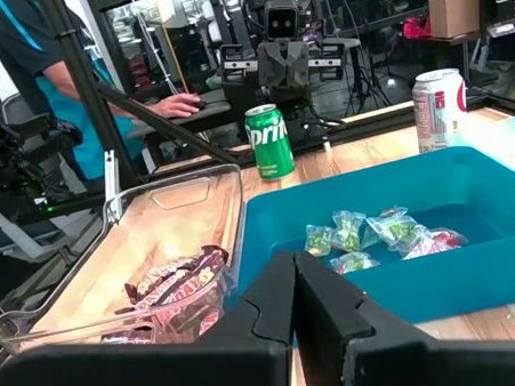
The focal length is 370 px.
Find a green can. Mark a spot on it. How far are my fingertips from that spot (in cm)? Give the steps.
Where the fingertips would meet: pixel (296, 265), depth ≈ 10.9 cm
Green can: pixel (267, 135), depth ≈ 61.1 cm
Forward = object depth - fingertip depth = 61.1 - 10.9 = 50.2 cm
Right of the fingertips ≈ 0.1 cm
Down from the fingertips ≈ -12.9 cm
Total distance = √(forward² + right² + down²) = √(50.2² + 0.1² + (-12.9)²) = 51.8 cm
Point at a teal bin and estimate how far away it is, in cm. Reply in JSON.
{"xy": [463, 194], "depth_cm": 42.1}
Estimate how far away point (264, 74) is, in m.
0.533
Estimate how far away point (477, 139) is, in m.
0.450
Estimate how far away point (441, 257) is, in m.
0.260
